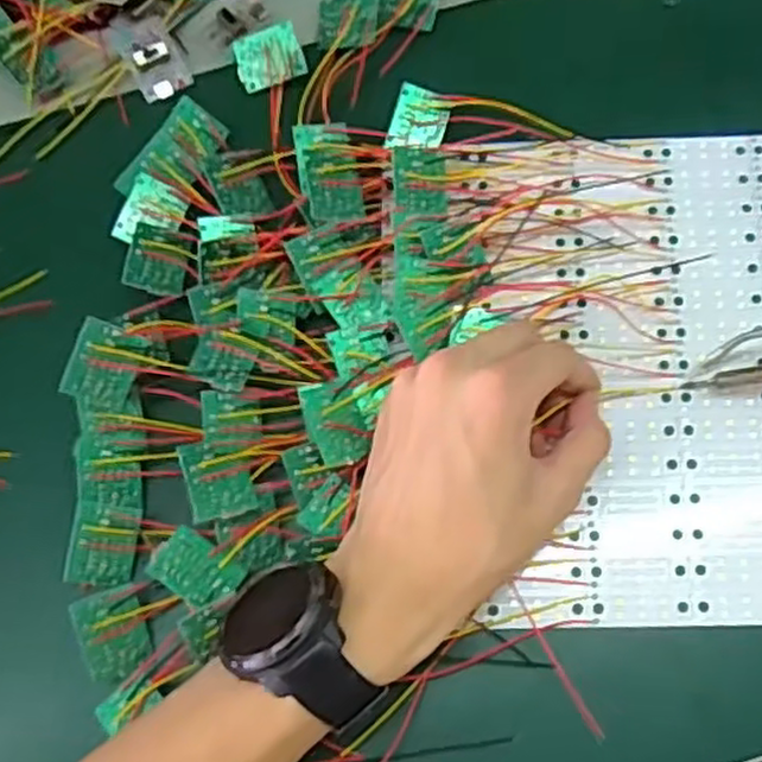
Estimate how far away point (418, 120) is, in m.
0.407
